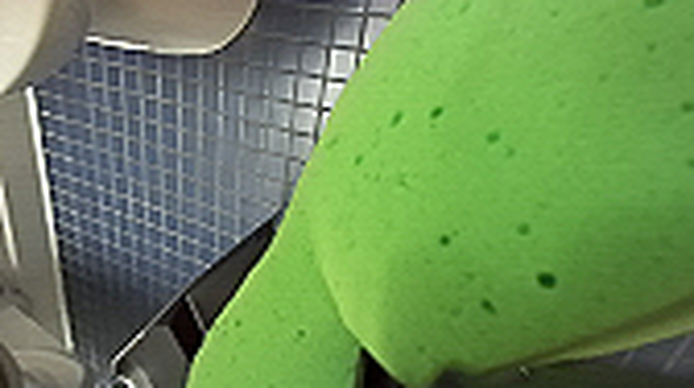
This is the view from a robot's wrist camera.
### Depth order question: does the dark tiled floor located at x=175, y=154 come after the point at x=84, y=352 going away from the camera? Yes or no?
no

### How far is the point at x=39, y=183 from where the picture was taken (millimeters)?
about 994 mm

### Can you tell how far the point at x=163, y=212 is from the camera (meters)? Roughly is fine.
about 0.86 m

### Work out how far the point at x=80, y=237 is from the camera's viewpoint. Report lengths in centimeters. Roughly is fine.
about 101 cm

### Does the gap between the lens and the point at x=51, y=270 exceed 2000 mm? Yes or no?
no

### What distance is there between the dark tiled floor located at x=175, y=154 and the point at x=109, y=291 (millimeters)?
about 534 mm

